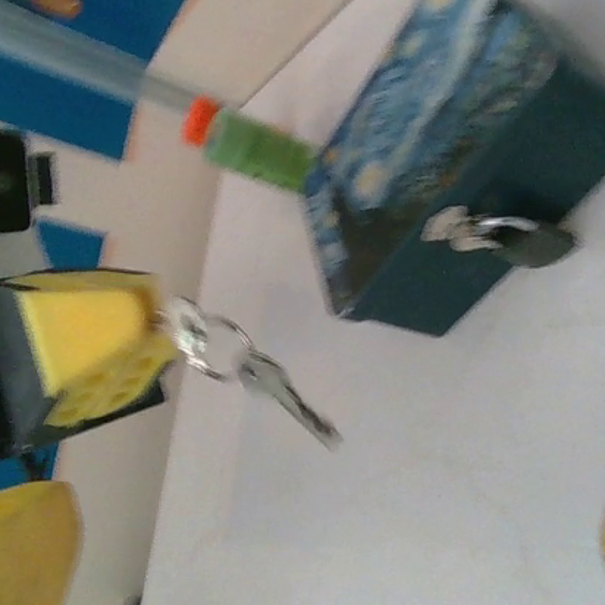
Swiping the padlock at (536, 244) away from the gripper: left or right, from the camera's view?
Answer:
right
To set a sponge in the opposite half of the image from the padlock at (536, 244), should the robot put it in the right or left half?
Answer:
left
